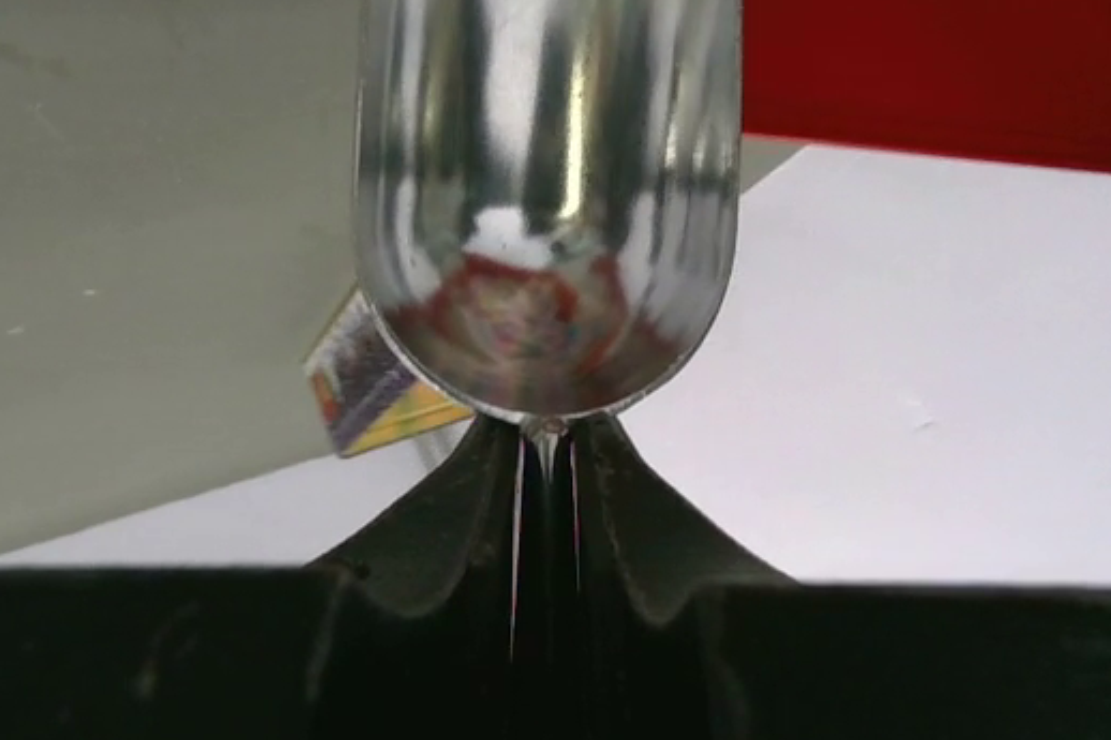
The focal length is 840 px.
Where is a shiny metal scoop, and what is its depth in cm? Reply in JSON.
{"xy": [545, 202], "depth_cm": 10.8}
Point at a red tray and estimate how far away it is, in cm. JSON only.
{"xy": [1075, 31], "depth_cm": 18.2}
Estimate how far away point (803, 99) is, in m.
0.17
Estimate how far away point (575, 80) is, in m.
0.11
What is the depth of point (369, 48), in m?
0.11
